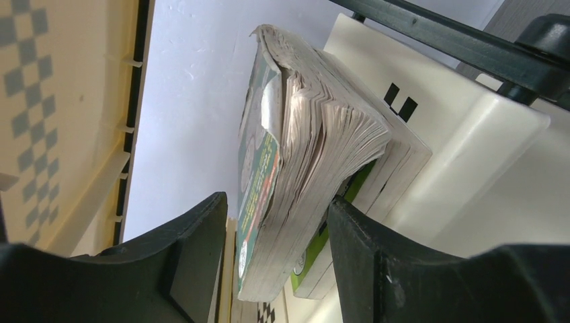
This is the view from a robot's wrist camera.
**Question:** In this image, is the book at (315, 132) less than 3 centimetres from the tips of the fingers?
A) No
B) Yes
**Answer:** A

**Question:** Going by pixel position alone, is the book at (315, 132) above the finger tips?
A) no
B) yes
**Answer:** B

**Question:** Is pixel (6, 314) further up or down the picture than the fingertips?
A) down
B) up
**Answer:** A

